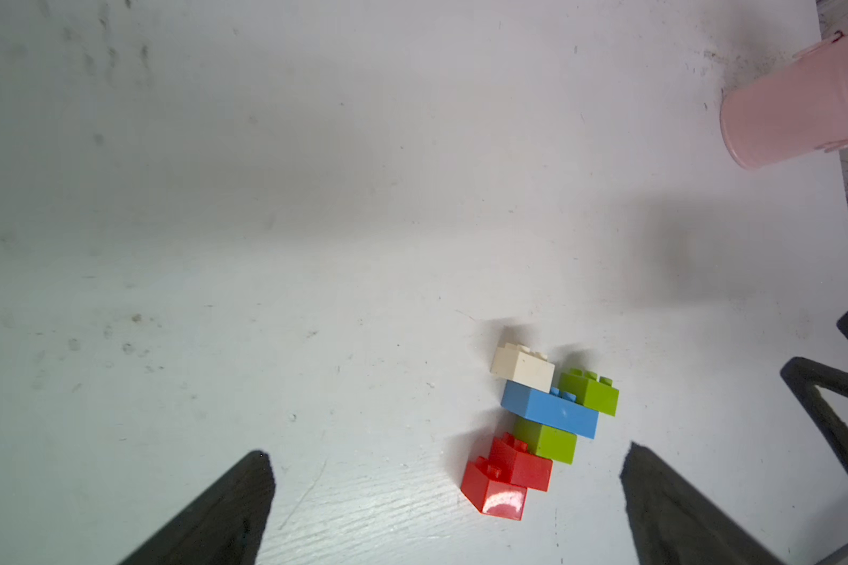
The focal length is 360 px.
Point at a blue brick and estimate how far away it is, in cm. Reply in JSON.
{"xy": [537, 405], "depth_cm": 24.1}
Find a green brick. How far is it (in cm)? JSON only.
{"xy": [550, 443], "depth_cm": 24.4}
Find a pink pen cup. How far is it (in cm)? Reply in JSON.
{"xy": [807, 109], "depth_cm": 34.8}
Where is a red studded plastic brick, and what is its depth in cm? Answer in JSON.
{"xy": [497, 497], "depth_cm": 23.2}
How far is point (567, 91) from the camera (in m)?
0.32
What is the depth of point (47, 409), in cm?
17.7
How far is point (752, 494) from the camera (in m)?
0.36
